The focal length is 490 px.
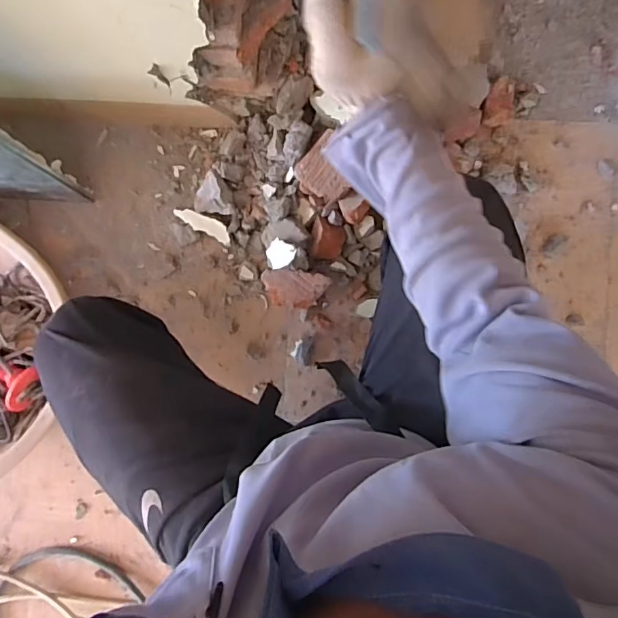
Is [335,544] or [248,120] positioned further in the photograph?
[248,120]

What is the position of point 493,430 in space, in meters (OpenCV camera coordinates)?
(0.116, 0.076, 0.317)

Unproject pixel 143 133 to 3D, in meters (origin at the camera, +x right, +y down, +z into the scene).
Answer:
(-0.265, -0.281, 0.772)

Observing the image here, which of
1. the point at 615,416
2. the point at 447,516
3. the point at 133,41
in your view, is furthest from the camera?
the point at 133,41

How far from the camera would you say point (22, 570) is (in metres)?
0.809

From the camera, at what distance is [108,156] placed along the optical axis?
0.777 m

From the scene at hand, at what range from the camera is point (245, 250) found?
78.0 centimetres

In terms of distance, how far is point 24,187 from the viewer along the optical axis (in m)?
0.698

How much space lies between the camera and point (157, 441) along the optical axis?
51.0 cm

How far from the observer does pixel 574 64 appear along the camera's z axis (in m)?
0.770

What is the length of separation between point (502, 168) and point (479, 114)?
0.291 ft

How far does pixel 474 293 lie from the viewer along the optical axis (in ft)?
1.240

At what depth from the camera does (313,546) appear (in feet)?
0.858

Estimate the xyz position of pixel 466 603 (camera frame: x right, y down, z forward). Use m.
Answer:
(0.059, 0.110, 0.191)

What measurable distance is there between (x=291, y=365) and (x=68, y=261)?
1.315 ft

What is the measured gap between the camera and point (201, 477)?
514 mm

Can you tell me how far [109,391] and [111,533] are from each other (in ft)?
1.414

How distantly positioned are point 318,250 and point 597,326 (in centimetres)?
44.9

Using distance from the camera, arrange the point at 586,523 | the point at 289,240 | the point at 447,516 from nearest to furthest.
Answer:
1. the point at 586,523
2. the point at 447,516
3. the point at 289,240

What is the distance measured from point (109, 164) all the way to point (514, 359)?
0.690m

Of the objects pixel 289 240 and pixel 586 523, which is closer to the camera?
pixel 586 523

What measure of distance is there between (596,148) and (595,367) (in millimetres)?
596

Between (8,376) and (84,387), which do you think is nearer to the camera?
(84,387)
